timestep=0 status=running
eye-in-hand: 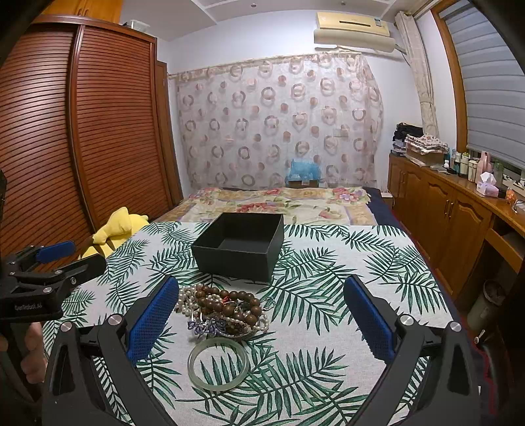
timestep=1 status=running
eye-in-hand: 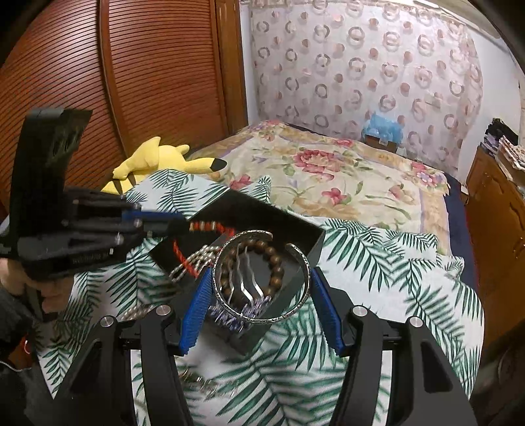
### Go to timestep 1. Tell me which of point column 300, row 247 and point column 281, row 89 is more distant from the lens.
point column 281, row 89

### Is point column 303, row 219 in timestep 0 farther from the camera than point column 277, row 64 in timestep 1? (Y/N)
N.

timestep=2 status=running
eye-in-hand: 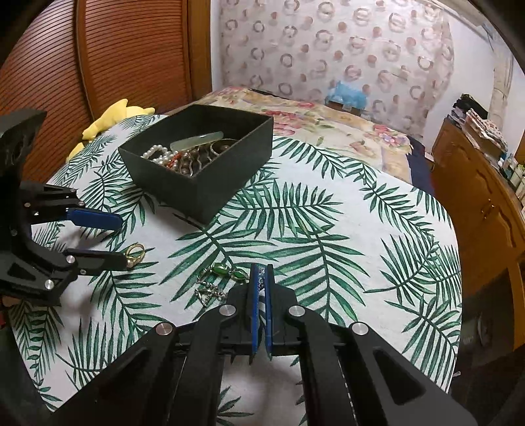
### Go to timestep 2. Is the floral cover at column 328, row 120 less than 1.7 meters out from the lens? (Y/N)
Y.

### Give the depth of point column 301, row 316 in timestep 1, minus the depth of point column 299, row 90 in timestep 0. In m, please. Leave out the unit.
-1.583

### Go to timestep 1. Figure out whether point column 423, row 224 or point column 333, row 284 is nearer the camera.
point column 333, row 284

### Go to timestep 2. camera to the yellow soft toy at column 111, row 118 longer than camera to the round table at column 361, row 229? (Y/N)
Y.

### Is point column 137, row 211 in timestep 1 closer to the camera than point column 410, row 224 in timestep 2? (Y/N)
Y.

